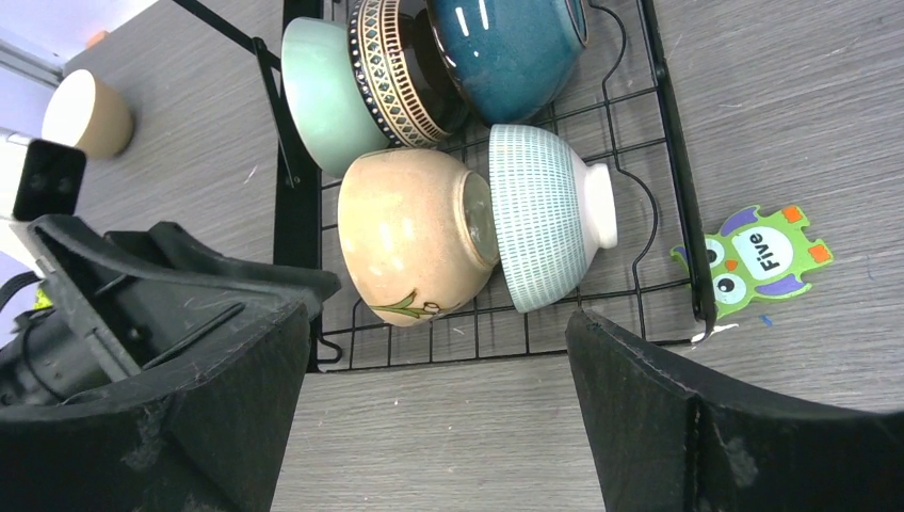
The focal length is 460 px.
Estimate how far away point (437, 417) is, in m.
0.344
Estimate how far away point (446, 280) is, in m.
0.257
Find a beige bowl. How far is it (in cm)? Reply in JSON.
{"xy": [416, 208], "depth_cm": 24.9}
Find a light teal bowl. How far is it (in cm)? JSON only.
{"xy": [553, 203], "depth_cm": 22.6}
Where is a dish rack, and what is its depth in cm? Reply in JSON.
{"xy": [353, 338], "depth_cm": 38.8}
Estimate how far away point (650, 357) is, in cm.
9.8
